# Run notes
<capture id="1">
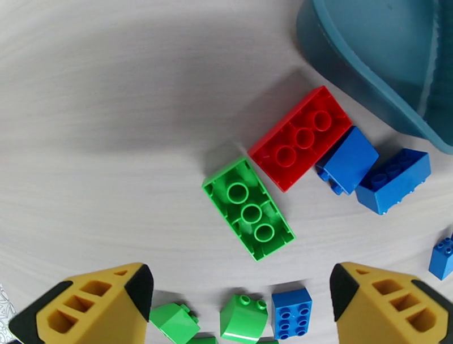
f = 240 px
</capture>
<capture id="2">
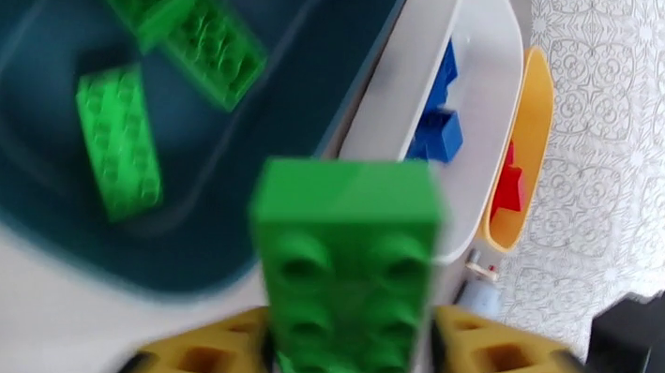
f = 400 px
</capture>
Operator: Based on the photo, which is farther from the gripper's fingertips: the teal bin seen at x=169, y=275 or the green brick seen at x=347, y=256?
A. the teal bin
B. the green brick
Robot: A
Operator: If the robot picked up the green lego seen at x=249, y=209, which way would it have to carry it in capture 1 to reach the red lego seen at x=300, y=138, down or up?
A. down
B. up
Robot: B
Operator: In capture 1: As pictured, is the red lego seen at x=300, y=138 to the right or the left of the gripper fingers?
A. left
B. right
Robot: B
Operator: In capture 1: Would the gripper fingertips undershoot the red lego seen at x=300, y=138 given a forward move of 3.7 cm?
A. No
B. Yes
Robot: B
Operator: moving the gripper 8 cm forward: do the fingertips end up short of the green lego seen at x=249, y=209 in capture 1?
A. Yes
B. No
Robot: B
